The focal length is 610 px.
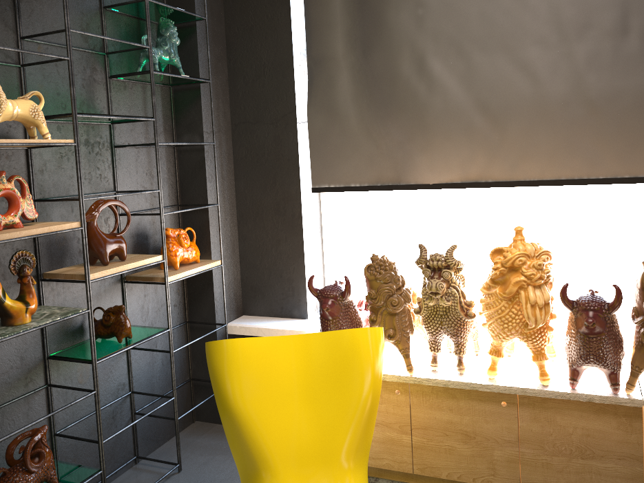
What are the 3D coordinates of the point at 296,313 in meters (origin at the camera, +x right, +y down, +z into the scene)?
(-0.15, 0.42, 3.62)

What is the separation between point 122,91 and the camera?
300cm

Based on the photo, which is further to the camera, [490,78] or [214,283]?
[214,283]

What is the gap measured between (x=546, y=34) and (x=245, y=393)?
2146 millimetres

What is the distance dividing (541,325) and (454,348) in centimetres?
41

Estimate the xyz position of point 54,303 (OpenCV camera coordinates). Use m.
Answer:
(-1.16, 0.27, 2.65)

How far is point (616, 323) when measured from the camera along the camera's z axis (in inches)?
93.7

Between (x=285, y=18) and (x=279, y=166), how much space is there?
2.77 feet

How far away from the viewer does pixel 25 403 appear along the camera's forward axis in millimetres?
2528

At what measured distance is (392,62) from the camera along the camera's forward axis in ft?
10.3

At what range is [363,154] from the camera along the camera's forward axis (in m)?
3.30

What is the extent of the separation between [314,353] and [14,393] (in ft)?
4.12

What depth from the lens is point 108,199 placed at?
269 centimetres

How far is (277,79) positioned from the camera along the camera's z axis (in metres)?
3.44

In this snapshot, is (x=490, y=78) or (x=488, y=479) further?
(x=490, y=78)

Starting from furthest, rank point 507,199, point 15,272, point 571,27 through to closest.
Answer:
1. point 507,199
2. point 571,27
3. point 15,272

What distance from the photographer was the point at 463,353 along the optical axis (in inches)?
105

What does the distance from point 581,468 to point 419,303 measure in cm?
90

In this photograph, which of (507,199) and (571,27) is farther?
(507,199)

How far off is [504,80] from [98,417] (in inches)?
94.4

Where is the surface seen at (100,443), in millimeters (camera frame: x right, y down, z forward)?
(-910, 826, 2552)

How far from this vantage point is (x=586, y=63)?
2.82 m

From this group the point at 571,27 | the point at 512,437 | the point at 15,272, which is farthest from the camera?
the point at 571,27
